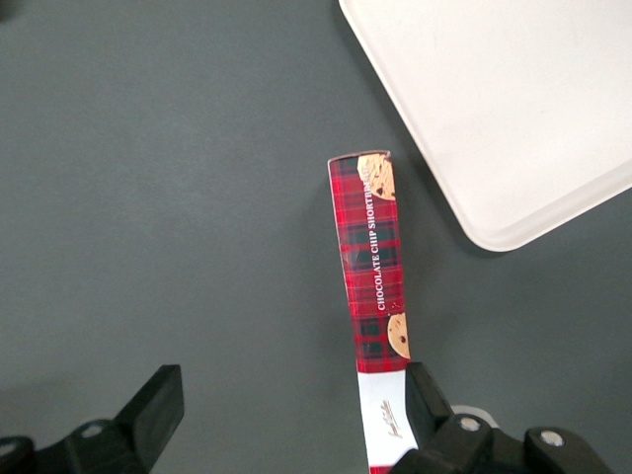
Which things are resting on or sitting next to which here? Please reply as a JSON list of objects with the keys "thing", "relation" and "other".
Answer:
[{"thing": "red plaid box", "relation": "on", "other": "grey surface"}, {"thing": "white tray", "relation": "on", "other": "grey surface"}, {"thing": "red plaid box", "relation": "next to", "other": "white tray"}]
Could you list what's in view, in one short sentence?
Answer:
There is a red plaid chocolate chip shortbread box, a white tray, two black gripper fingers and a grey surface.
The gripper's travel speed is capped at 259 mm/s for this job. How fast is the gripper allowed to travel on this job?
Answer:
At most 259 mm/s
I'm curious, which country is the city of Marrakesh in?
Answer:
Morocco
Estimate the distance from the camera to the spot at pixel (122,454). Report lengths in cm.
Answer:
From the lens, the spot at pixel (122,454) is about 8.9 cm away.
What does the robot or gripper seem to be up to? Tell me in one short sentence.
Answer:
It seems to be reaching for or handling a red plaid box of shortbread near a white tray.
